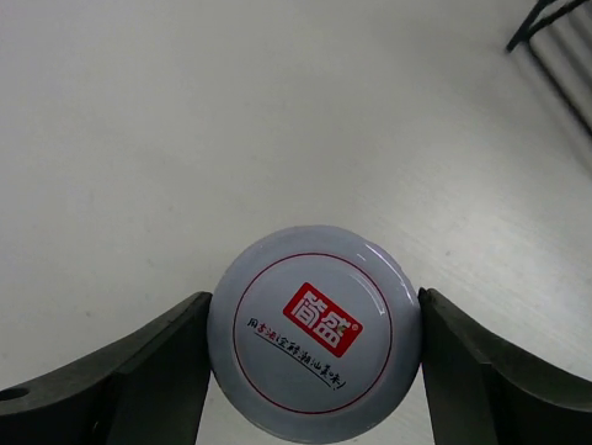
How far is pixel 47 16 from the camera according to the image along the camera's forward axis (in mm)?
337

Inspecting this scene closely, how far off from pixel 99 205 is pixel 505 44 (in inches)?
11.04

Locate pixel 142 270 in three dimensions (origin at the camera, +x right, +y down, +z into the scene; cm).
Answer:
(-9.4, 3.0, 30.7)

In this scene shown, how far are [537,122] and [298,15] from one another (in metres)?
0.17

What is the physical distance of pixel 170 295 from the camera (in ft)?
1.00

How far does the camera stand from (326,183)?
1.005ft

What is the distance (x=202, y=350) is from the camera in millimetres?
130

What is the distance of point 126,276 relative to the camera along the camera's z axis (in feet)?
1.01

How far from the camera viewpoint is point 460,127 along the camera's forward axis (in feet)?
1.00

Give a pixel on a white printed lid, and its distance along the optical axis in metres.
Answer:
(314, 333), 0.135 metres

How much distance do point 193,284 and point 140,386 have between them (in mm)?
216

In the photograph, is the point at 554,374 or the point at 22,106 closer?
the point at 554,374

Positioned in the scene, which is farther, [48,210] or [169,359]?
[48,210]

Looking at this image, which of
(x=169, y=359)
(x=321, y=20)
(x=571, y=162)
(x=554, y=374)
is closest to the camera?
(x=554, y=374)

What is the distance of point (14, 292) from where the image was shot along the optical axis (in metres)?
0.31

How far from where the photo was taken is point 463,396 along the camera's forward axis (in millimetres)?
92

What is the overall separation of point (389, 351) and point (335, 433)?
0.03 metres

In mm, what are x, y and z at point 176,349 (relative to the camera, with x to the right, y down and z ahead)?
(-26, 28, 110)
